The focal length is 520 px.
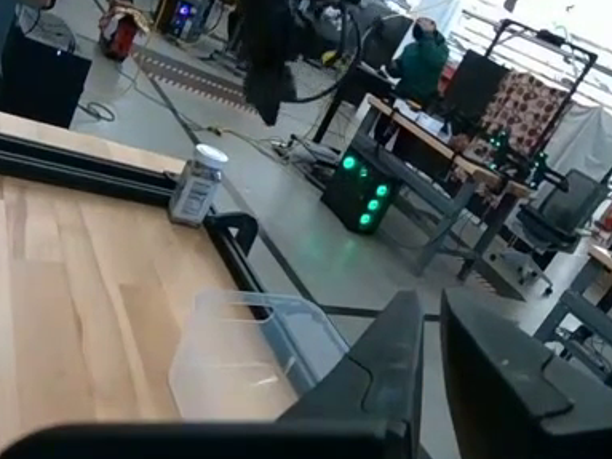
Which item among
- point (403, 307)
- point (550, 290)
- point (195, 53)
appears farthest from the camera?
point (195, 53)

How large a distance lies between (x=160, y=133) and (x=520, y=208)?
280.0 cm

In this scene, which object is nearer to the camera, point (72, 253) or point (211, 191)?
point (72, 253)

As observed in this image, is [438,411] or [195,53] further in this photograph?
[195,53]

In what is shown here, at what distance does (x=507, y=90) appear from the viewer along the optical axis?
11.276 ft

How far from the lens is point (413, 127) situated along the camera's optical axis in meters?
3.441

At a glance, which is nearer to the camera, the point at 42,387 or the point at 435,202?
the point at 42,387

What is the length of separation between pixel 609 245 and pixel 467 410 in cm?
325.4

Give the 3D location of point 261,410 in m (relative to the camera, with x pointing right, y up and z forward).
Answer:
(-0.040, -0.166, 0.487)

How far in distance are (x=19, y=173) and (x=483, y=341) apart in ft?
2.255

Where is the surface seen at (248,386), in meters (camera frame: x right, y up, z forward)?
(-0.053, -0.150, 0.507)

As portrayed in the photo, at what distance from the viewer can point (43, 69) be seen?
85.72 inches

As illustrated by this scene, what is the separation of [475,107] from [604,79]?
210.2cm

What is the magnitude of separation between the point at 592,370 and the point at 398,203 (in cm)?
169.6

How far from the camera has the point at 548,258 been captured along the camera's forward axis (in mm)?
4487

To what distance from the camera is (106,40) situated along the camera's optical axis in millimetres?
4370

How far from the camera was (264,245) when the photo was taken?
2794 millimetres

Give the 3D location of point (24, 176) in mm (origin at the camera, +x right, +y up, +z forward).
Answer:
(-330, 63, 660)

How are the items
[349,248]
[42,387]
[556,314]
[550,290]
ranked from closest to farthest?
[42,387] < [556,314] < [349,248] < [550,290]

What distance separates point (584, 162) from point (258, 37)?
175.92 inches

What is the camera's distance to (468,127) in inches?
135.49

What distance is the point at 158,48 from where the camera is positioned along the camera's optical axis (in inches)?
205.92

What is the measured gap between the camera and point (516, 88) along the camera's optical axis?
134.10 inches
